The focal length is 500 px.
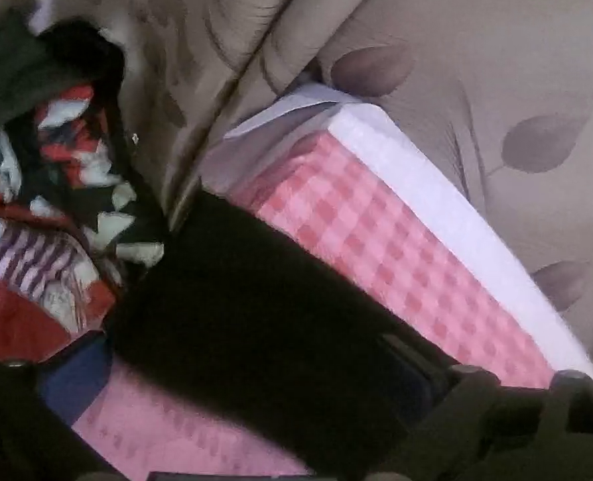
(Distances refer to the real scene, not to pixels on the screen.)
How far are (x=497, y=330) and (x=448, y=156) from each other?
165mm

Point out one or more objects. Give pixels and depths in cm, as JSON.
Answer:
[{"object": "pink checked bedcover", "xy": [385, 239], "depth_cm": 30.9}]

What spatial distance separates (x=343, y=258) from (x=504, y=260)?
0.739 ft

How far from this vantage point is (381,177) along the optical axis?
35.2cm

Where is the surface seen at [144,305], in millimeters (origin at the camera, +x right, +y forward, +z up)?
(-55, 172, -24)

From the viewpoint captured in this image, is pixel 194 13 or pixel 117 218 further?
pixel 117 218

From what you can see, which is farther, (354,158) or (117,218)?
(117,218)

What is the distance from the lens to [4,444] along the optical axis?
0.064 m

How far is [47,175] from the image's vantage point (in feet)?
1.504

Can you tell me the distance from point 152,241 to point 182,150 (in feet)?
0.375

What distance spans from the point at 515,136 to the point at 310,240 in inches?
9.83

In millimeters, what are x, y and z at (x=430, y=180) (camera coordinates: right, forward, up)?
(113, 405, 50)

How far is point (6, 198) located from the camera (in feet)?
1.429

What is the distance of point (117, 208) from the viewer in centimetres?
49.7

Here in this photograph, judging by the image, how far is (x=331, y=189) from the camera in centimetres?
30.0

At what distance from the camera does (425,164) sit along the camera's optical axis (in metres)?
0.418

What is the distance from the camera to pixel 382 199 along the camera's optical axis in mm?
337

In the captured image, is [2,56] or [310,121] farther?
[2,56]
